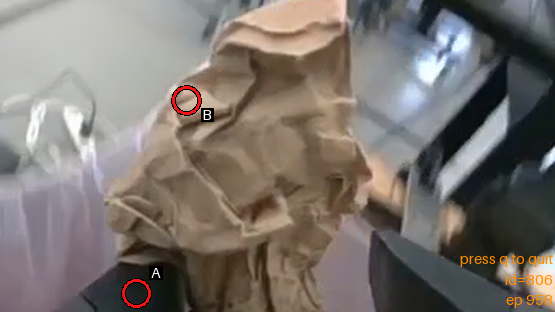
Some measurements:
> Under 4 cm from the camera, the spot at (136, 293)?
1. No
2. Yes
1
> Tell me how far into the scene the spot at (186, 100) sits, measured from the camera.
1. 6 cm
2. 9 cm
2
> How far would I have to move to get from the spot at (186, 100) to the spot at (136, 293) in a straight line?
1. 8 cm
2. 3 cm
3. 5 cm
2
